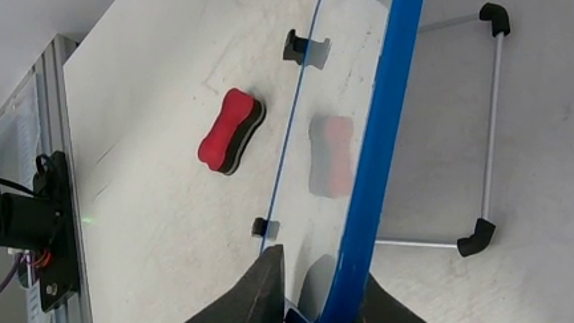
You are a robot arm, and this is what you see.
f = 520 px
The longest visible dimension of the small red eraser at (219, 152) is 7.1 cm.
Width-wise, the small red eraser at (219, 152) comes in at 3.5 cm.
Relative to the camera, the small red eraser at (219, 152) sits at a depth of 44.9 cm.
